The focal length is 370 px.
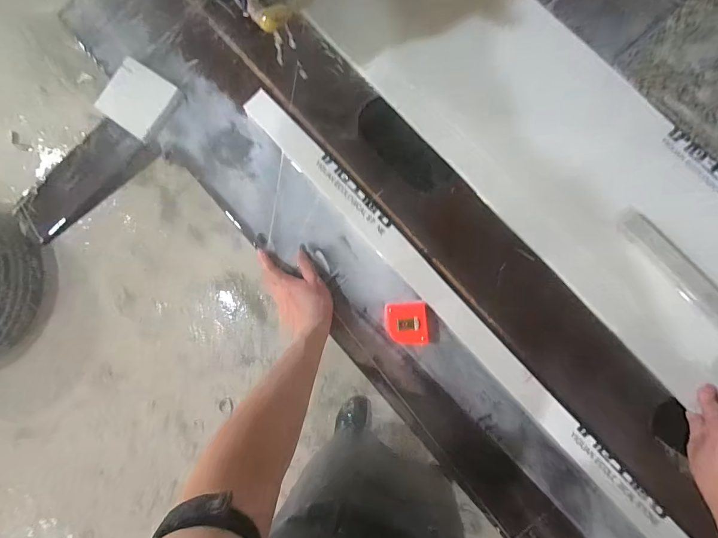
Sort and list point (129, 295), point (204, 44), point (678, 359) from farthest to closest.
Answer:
1. point (129, 295)
2. point (204, 44)
3. point (678, 359)

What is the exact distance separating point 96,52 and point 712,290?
3.449 ft

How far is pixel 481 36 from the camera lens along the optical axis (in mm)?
554

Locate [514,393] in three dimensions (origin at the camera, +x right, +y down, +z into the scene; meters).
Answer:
(0.229, 0.182, 0.537)

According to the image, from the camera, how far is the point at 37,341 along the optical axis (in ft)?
4.716

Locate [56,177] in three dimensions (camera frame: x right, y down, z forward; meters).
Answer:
(-0.534, -0.161, 0.646)

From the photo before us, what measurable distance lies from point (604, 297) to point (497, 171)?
0.237 m

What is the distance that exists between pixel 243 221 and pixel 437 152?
0.332 metres

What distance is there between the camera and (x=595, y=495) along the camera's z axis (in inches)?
20.43

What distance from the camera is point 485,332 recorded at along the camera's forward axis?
541mm

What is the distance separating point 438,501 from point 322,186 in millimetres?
698

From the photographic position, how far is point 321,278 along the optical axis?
1.903 ft

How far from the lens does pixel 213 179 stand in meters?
0.606

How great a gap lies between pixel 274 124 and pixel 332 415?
1.036 meters

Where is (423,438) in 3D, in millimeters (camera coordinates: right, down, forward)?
(98, 259, 559)

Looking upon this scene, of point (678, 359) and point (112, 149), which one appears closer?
point (678, 359)

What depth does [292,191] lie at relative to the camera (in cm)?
59.8

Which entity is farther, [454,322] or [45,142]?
[45,142]

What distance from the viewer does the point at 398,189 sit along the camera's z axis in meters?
0.583

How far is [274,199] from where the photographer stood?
1.973ft

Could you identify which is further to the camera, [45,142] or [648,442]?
[45,142]

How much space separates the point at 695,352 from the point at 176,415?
1.417 meters

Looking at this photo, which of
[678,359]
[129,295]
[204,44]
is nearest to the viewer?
[678,359]
